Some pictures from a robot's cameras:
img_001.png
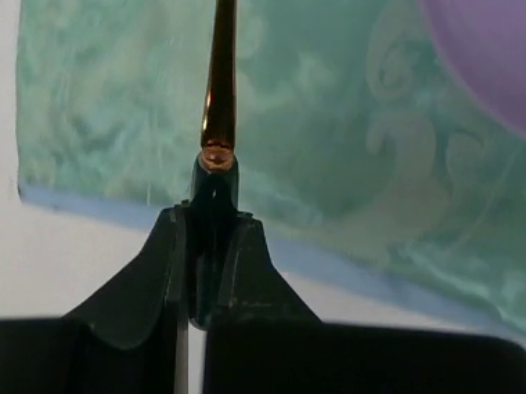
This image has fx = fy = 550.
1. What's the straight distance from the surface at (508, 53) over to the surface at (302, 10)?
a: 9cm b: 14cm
a
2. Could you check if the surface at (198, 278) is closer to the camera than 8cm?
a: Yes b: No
b
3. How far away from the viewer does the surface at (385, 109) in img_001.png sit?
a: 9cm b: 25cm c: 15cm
b
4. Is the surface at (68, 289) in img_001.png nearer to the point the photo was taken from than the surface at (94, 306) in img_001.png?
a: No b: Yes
a
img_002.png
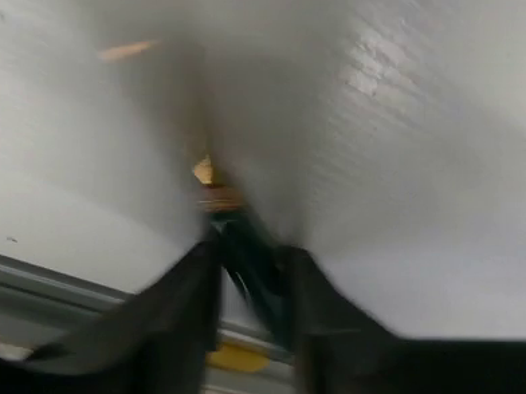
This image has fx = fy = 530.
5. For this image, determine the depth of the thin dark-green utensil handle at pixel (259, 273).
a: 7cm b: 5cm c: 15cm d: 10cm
c
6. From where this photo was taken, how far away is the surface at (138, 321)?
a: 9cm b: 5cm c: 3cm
a
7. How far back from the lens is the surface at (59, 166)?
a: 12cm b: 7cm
a
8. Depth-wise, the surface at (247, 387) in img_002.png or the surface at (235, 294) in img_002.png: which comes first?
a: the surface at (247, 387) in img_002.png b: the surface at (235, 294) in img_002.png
b
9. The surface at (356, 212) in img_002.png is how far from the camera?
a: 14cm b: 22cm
a
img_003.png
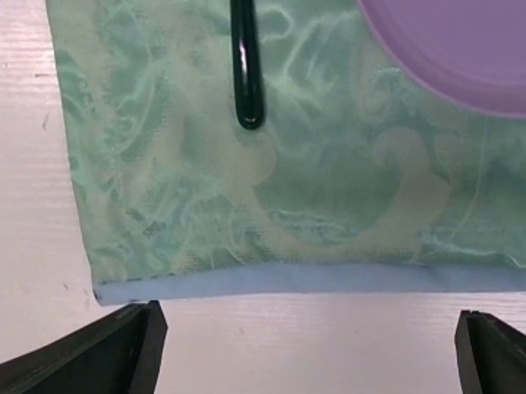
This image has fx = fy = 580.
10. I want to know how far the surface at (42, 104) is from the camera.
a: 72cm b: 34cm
b
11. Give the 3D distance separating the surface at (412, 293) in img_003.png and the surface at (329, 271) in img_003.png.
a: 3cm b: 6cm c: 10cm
b
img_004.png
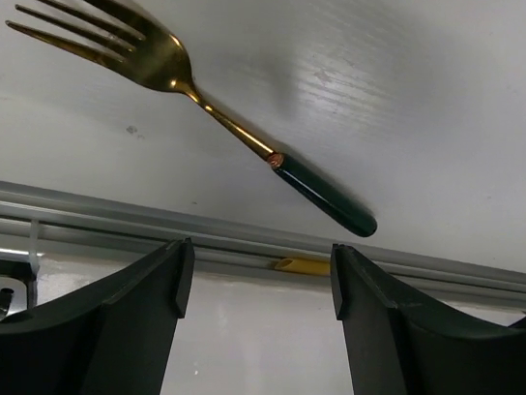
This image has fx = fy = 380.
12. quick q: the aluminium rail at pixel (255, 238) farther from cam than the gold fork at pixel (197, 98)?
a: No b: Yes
b
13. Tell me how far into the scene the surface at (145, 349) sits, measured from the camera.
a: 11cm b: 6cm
a
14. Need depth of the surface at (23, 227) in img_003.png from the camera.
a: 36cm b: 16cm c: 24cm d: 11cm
a
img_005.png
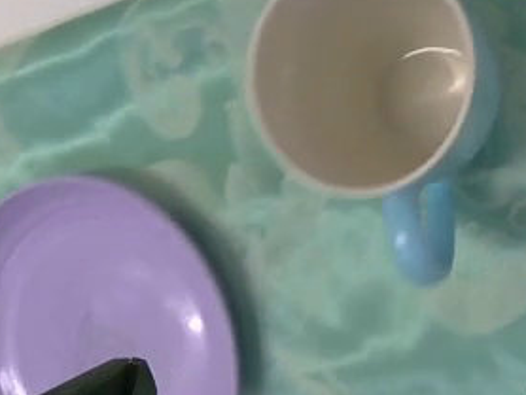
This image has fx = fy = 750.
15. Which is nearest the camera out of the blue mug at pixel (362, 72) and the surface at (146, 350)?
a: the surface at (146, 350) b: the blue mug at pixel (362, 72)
b
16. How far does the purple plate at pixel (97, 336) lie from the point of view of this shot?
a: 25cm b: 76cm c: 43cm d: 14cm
c
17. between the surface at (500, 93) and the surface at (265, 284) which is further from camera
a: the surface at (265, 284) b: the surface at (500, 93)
a
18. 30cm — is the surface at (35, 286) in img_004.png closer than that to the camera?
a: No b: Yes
b
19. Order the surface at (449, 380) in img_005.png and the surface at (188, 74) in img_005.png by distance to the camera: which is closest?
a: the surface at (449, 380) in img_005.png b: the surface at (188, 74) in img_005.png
a
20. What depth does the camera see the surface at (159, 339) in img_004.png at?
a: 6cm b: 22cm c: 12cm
c
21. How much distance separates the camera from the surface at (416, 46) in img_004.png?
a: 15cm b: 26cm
a
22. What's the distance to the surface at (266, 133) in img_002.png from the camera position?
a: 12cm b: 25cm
a
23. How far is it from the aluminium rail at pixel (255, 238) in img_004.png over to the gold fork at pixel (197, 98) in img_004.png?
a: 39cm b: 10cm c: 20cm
b
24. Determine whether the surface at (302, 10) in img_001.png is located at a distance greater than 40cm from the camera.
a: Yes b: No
b
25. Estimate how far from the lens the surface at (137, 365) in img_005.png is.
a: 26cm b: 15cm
b
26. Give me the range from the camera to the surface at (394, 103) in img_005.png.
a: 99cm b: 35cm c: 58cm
b
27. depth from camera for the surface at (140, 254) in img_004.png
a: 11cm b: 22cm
b
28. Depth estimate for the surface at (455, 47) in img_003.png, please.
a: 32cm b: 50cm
a
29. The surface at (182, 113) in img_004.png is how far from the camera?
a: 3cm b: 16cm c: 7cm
b
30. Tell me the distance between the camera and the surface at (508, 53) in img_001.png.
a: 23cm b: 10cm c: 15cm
a
